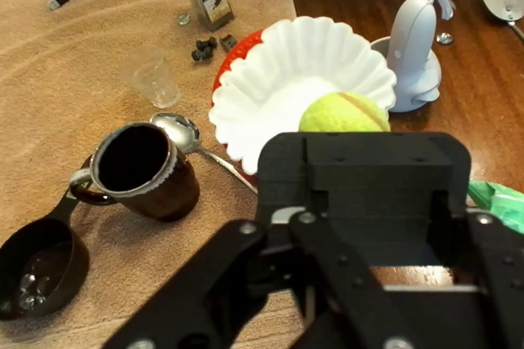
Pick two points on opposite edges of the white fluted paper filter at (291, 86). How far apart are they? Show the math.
True size ≈ 15.1 cm
Edge pixels: (211, 121), (374, 51)
Size in the image = √((374 − 211)² + (121 − 51)²) = 177 px
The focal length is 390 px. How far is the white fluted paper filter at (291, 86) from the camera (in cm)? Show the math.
Distance from the camera = focal length × true size ÷ size in the image = 390 × 15.1 ÷ 177 = 33.3 cm
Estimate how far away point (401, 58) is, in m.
0.371
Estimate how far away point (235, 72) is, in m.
0.336
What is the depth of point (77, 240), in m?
0.368
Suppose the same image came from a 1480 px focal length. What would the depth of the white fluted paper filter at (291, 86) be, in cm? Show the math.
Distance from the camera = focal length × true size ÷ size in the image = 1480 × 15.1 ÷ 177 = 126.3 cm
